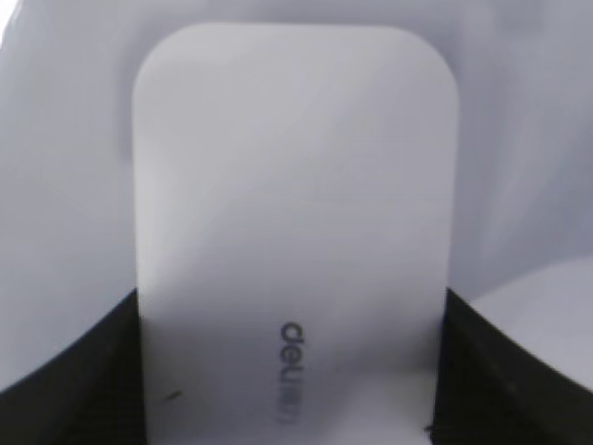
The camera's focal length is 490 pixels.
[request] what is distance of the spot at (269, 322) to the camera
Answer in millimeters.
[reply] 98 mm
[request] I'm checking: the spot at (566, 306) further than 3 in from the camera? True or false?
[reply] True
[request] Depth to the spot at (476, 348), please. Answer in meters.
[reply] 0.086 m
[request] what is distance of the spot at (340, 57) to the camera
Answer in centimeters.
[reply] 8.8 cm
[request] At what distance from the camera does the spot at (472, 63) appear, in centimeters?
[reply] 11.1 cm
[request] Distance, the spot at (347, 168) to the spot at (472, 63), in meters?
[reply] 0.044 m
